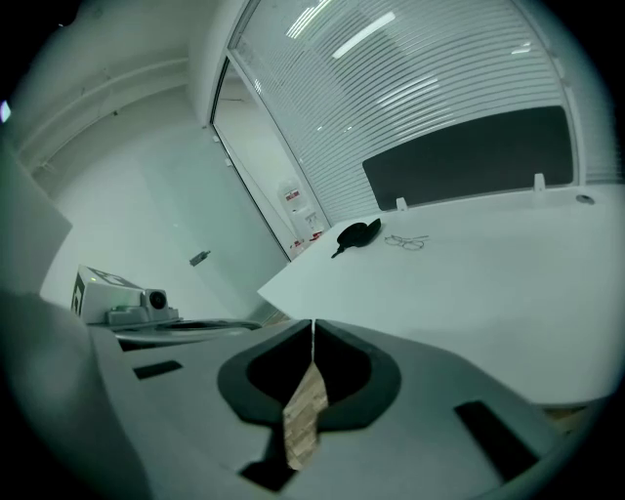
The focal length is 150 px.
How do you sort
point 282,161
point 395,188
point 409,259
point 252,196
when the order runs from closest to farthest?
point 409,259 < point 395,188 < point 252,196 < point 282,161

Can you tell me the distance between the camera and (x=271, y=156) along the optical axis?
176.9 cm

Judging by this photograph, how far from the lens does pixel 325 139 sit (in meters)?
0.599

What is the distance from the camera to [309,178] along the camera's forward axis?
79.3 centimetres

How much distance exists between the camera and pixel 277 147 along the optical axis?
1810 millimetres

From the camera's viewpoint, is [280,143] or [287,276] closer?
[287,276]

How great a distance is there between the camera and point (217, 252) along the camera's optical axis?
1233 mm

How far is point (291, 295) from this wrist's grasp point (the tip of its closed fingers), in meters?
0.321

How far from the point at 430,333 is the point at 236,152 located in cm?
216.6

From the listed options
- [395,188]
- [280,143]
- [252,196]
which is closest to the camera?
[395,188]

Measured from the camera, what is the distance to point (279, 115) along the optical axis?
2.117 ft

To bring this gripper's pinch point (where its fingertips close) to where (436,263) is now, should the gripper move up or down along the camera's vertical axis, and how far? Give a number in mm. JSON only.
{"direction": "up", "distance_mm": 25}

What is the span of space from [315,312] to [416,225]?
1.268 feet

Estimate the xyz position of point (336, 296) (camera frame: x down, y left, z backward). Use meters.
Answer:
(0.107, -0.052, -0.322)

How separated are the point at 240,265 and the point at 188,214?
27.06 inches

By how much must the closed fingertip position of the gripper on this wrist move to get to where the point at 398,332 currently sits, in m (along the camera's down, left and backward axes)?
(0.068, -0.131, -0.073)

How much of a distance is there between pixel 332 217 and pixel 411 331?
749 millimetres

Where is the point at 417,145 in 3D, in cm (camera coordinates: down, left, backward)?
(-33.8, -33.9, -36.3)

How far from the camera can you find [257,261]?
1453 mm

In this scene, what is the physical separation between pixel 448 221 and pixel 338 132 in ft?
1.833

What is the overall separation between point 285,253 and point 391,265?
1418 millimetres

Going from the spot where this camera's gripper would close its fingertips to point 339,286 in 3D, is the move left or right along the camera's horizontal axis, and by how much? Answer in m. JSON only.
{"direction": "right", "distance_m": 0.069}

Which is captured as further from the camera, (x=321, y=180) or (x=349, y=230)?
(x=321, y=180)

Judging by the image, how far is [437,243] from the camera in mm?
282

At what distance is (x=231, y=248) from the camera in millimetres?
1315

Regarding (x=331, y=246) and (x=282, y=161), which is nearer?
(x=331, y=246)

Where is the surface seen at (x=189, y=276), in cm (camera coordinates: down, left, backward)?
(24.7, 110.4, -107.8)
